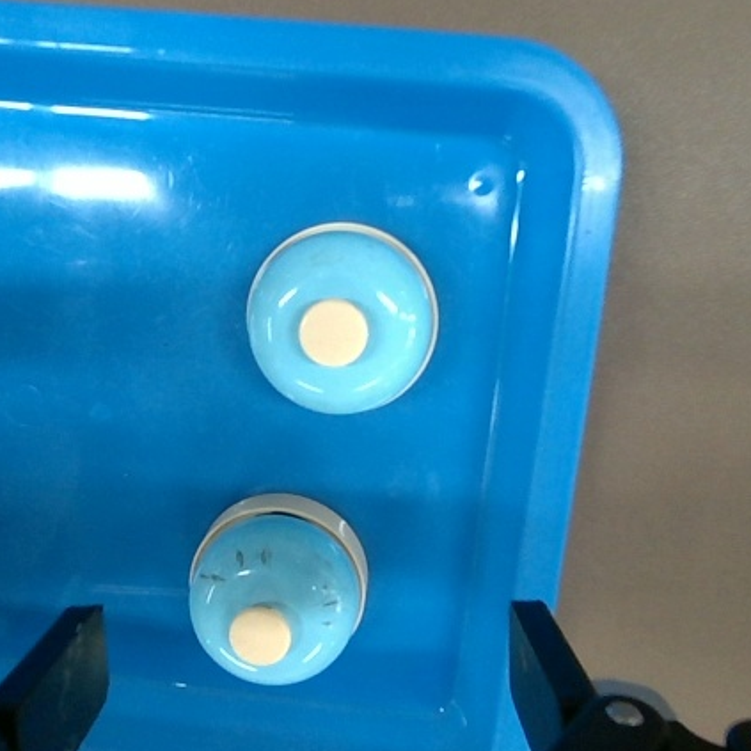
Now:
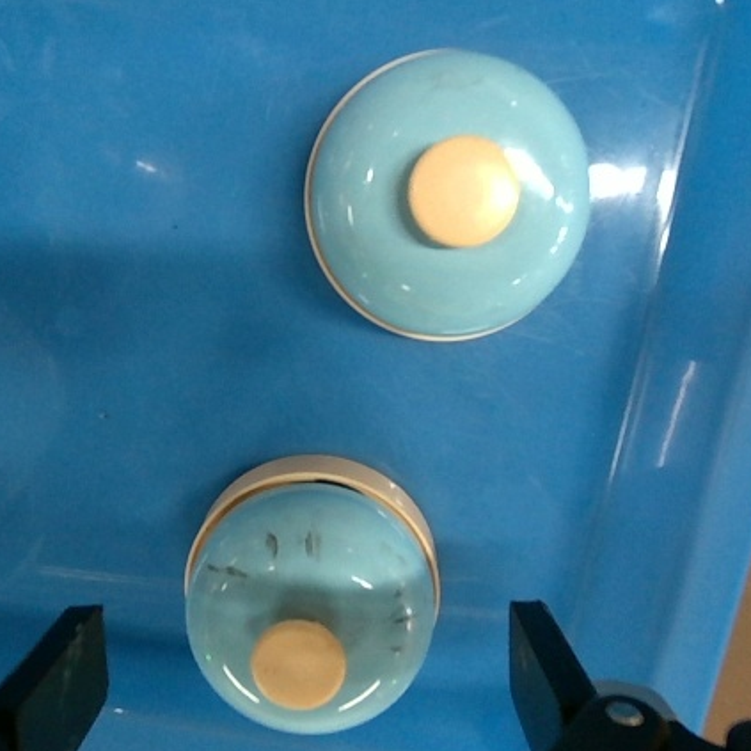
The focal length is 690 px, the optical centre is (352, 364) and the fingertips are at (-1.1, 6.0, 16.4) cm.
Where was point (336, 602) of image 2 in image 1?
[283, 594]
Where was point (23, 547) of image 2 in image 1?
[76, 570]
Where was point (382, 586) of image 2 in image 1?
[314, 582]
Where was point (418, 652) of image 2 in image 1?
[345, 624]
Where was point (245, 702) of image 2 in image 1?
[230, 663]
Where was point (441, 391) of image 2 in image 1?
[355, 442]
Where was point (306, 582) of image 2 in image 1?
[263, 582]
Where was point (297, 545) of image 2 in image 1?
[256, 558]
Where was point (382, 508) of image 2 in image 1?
[314, 528]
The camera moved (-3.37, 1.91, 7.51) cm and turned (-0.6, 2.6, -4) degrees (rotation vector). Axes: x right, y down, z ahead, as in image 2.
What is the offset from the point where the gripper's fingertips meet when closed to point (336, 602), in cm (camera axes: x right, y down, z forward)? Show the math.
Same point in image 1: (283, 594)
Lens distortion: small
Without the rotation = (283, 594) rotated by (0.6, -2.6, 4) degrees = (236, 581)
Parallax in x = 236 - 336 = -100 px
Pixels from centre = 236 - 352 = -116 px
Depth = (focal length × move right - pixels from centre × move ahead) / parallax = (690 × (-3.37) - (-116) × 7.51) / (-100) = (-2325.3 - (-871.16)) / (-100) = -1454.14 / (-100) = 14.5 cm
Right of the camera = (x - centre x) × depth / focal length = (336 - 352) × 14.5 / 690 = -0.3 cm
Down from the camera = (y - centre y) × depth / focal length = (602 - 364) × 14.5 / 690 = 5.0 cm
Offset = (right, down, depth) - fingertips = (-0.3, 5.0, 14.5) - (-1.1, 6.0, 16.4) = (0.8, -1.0, -1.9) cm
Between the fingers? maybe
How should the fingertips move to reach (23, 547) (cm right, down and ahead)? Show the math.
Same point in image 1: (76, 570)
Lens distortion: small
Without the rotation = (76, 570) rotated by (0.6, -2.6, 4) degrees = (26, 545)
Parallax in x = 26 - 23 = 3 px, too small to triangulate
Estimated depth ≈ 18.6 cm
Right of the camera = (x - centre x) × depth / focal length = (23 - 352) × 18.6 / 690 = -8.9 cm
Down from the camera = (y - centre y) × depth / focal length = (547 - 364) × 18.6 / 690 = 4.9 cm
Offset = (right, down, depth) - fingertips = (-8.9, 4.9, 18.6) - (-1.1, 6.0, 16.4) = (-7.8, -1.1, 2.2) cm
Between the fingers? no
